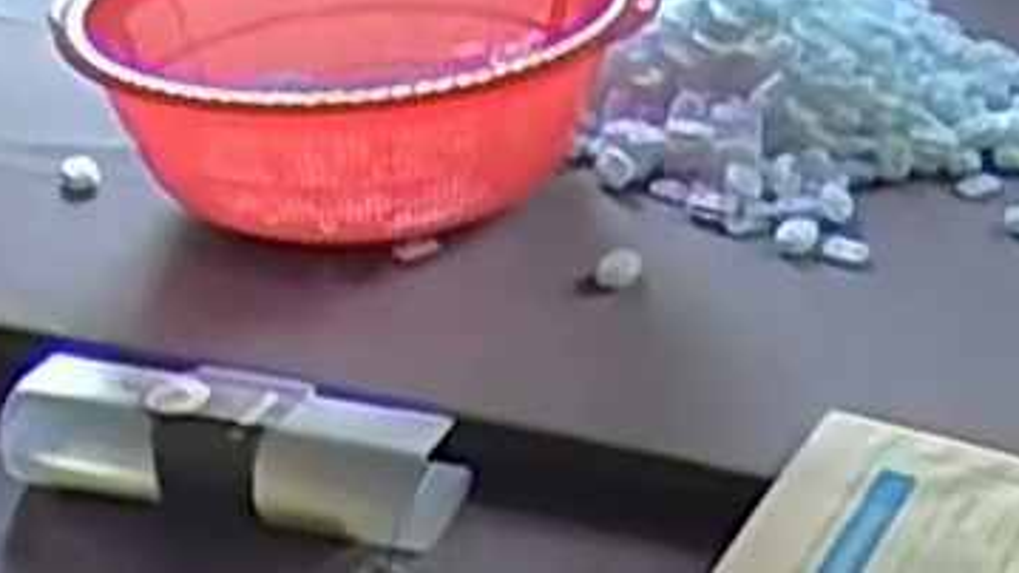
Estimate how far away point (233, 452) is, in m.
0.64
